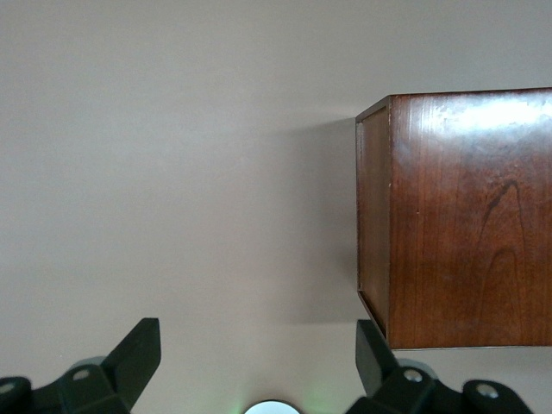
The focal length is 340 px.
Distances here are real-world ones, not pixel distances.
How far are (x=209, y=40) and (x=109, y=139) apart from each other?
26.6 centimetres

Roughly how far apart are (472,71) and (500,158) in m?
0.275

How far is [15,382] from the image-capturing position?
97mm

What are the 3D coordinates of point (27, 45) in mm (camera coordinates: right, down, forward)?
(-469, -308, 619)

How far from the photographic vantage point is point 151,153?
25.29 inches

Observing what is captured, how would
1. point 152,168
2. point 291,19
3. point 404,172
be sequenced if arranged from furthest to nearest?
1. point 152,168
2. point 291,19
3. point 404,172

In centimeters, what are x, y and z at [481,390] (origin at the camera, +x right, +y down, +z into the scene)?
(5.9, 5.2, 9.6)

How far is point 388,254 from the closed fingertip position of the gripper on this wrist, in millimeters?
323

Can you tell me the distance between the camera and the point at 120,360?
11.4cm

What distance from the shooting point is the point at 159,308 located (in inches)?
26.96

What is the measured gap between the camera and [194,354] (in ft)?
2.289

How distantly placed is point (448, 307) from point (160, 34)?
0.658 meters

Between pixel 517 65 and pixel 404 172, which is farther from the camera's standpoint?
pixel 517 65

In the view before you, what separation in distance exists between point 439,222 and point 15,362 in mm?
872

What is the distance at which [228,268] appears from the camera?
2.197ft

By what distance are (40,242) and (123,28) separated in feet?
1.483

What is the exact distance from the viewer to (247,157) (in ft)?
2.094

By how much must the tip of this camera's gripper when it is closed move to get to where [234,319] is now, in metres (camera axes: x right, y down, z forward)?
(-0.081, 0.161, 0.520)

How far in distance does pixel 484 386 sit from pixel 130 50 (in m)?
0.710

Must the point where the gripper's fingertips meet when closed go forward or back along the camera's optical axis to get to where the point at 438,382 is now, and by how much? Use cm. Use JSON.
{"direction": "back", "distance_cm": 5.9}

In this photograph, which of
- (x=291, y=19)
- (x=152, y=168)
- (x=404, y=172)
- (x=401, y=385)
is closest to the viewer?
(x=401, y=385)

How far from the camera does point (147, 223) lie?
66.1cm

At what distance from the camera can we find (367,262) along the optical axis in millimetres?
577

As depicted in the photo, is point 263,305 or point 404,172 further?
point 263,305

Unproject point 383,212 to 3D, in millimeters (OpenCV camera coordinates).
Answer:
(145, 3, 462)

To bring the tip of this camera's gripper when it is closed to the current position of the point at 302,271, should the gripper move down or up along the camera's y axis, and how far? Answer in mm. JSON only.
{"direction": "down", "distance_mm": 58}
